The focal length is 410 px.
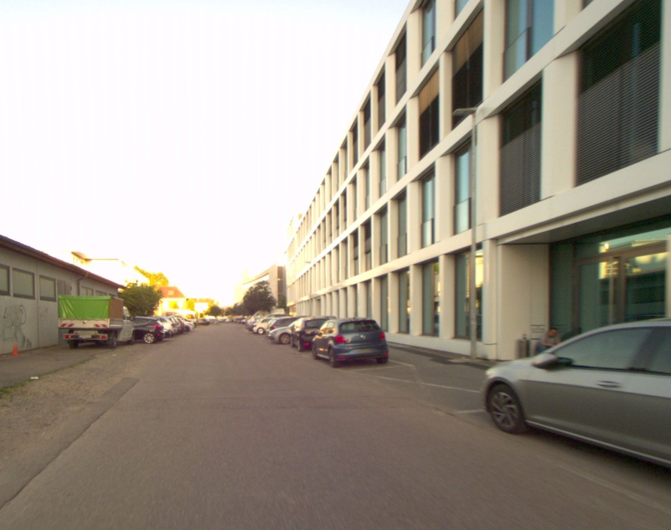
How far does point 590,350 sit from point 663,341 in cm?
68

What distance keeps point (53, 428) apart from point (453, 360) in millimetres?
11056

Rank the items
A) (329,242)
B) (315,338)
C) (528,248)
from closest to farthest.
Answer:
1. (528,248)
2. (315,338)
3. (329,242)

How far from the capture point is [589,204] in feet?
30.9

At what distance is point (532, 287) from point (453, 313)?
10.1 feet

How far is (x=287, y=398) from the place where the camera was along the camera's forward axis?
7.71 metres

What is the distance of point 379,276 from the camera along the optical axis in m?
23.1

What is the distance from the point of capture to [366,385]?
9.55 meters

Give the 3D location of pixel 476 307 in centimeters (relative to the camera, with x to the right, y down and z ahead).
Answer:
(381, 130, 1276)

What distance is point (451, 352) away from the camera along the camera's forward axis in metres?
14.3

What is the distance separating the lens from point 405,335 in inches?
731

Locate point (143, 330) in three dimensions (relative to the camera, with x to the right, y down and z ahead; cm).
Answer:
(-1021, 340, 2010)

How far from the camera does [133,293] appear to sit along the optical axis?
29917mm

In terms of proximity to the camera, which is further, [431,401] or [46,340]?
[46,340]

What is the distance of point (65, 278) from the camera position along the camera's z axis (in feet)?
58.4

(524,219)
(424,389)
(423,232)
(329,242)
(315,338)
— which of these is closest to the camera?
(424,389)

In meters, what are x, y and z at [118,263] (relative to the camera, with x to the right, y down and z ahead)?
(-33.96, -0.56, 59.56)

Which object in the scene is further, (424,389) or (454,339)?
(454,339)

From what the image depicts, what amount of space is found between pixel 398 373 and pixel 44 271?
14.7 metres

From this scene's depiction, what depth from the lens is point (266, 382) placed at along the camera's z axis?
9321mm

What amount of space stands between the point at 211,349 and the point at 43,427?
13987 mm

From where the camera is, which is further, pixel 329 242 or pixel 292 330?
pixel 329 242

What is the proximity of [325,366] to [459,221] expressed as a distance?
682cm
